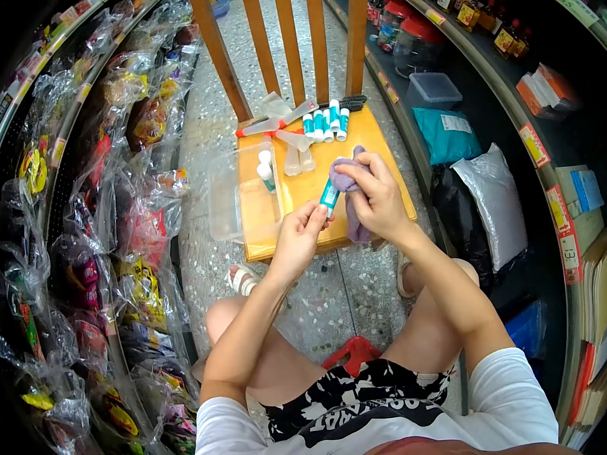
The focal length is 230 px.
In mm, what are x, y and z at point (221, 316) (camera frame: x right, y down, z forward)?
(-145, 153, 369)

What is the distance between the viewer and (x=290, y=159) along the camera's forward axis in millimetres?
507

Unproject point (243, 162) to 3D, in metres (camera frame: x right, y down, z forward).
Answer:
(-0.147, -0.154, 0.534)

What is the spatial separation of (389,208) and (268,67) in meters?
0.399

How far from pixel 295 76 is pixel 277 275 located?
429 millimetres

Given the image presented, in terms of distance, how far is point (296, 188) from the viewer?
48.9 centimetres

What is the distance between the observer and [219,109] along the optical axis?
1.101 meters

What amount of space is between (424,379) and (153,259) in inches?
35.62

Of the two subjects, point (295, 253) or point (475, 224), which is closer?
point (295, 253)

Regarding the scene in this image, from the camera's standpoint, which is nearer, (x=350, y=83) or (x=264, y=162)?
(x=264, y=162)

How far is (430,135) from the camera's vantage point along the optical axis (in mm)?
719

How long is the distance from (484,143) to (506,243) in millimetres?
439

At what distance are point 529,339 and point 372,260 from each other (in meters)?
0.771

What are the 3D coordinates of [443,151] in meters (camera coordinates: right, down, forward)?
(0.494, -0.278, 0.697)

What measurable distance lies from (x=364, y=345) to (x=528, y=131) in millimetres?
791

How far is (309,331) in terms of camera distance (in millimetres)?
802

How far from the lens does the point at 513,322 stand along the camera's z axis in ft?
1.636

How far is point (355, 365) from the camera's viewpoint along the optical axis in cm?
60.7

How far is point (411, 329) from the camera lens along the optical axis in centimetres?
39.5

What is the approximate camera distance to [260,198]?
0.513 m

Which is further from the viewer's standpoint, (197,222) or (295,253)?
(197,222)

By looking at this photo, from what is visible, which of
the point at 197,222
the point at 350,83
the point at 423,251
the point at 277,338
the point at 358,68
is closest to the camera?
the point at 423,251

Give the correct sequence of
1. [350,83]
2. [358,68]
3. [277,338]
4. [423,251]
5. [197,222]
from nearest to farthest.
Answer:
[423,251]
[277,338]
[358,68]
[350,83]
[197,222]
